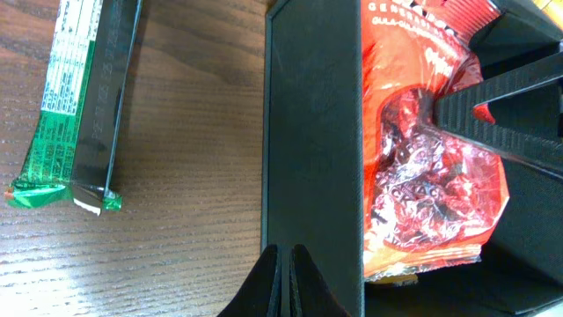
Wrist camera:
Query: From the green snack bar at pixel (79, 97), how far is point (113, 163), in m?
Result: 0.030 m
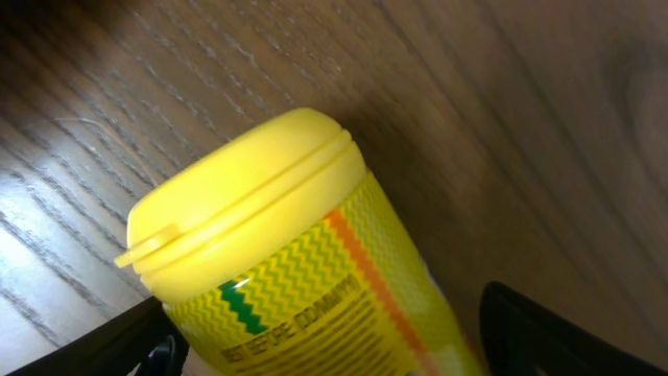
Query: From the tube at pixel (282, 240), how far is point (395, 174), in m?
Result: 0.068 m
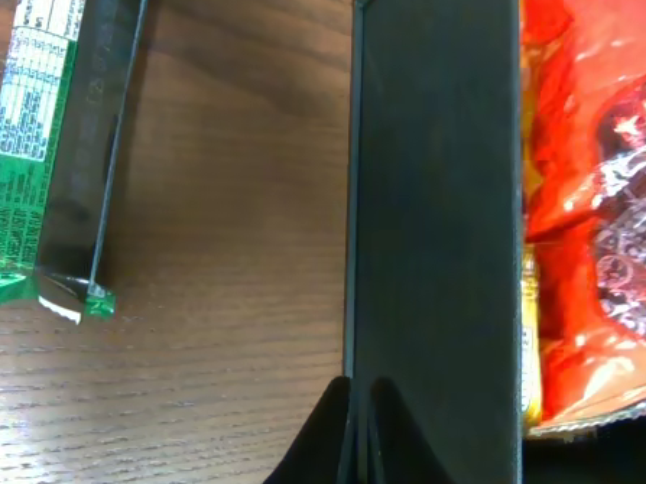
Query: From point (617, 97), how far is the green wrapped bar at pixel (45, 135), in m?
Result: 0.147 m
